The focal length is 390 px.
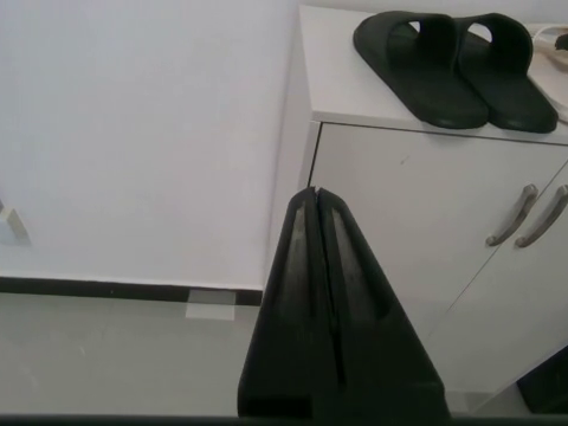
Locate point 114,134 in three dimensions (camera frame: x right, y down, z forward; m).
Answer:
(-0.242, -0.112, 0.549)

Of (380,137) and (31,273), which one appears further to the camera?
(31,273)

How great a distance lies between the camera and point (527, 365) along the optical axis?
595 millimetres

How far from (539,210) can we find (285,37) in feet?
1.081

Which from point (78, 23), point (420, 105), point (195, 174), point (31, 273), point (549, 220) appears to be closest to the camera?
point (420, 105)

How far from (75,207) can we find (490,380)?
752mm

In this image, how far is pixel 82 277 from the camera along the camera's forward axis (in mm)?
779

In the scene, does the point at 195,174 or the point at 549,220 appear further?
the point at 195,174

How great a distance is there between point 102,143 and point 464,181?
483 mm

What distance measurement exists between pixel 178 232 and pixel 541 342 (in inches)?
23.39

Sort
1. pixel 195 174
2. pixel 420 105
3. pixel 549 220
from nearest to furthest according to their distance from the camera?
pixel 420 105, pixel 549 220, pixel 195 174

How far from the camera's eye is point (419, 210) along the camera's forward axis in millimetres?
343

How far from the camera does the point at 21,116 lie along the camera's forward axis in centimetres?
52.6

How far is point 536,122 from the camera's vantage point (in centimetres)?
28.2

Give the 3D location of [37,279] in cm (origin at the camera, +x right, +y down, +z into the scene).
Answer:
(-49.8, 13.5, 77.2)

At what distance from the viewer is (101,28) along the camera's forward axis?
454 millimetres

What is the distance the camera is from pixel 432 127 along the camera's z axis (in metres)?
0.280

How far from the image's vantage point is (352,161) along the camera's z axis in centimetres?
29.8

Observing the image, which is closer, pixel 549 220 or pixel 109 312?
pixel 549 220

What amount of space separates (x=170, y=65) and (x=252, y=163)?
177mm

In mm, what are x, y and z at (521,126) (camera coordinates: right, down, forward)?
(172, -63, 281)

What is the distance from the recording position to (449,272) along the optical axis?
1.365 ft

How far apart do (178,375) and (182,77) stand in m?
0.554
